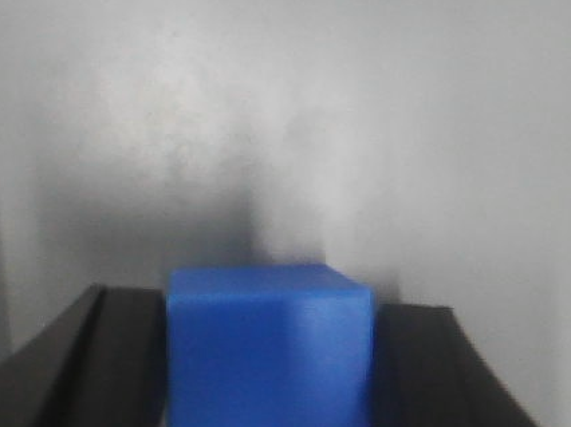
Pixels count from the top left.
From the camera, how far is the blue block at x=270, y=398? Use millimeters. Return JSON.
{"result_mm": 107}
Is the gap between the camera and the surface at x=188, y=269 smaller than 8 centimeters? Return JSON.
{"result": false}
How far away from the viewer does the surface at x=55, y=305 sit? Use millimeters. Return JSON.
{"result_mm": 140}
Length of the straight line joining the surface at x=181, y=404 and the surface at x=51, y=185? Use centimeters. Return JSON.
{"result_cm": 6.0}
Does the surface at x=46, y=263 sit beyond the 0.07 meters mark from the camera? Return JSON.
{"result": true}
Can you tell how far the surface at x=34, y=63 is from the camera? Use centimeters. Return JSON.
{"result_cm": 13.8}
